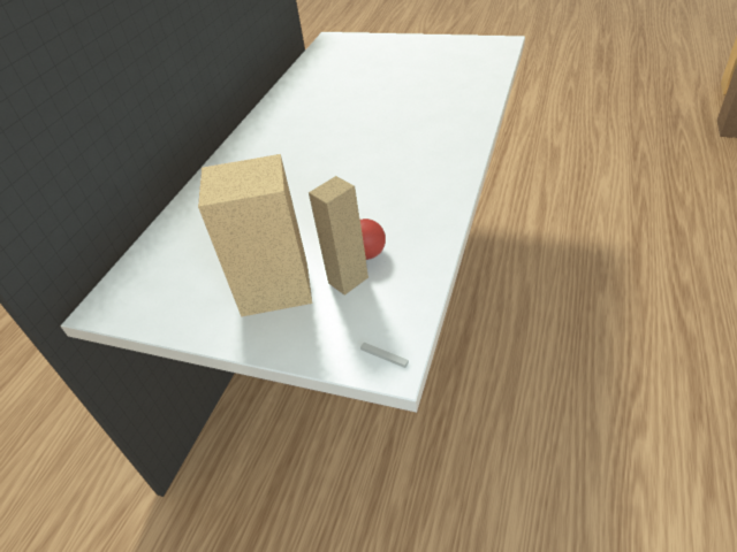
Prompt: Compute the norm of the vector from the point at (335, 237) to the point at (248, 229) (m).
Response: 0.128 m.

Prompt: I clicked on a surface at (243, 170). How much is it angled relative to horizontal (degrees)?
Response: 0°.

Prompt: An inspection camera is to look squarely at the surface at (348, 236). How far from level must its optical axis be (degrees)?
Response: 0°.

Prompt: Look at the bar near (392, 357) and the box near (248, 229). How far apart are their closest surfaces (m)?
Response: 0.125 m.

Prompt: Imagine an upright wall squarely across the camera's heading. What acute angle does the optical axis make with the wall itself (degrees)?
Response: 46°.

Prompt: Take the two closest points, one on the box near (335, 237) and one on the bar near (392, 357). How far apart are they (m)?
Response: 0.110 m.

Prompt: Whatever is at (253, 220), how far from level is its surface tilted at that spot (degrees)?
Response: 90°.

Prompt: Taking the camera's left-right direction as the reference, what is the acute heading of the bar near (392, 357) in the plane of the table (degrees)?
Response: 31°.

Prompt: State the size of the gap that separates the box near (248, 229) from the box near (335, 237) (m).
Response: 0.029 m.

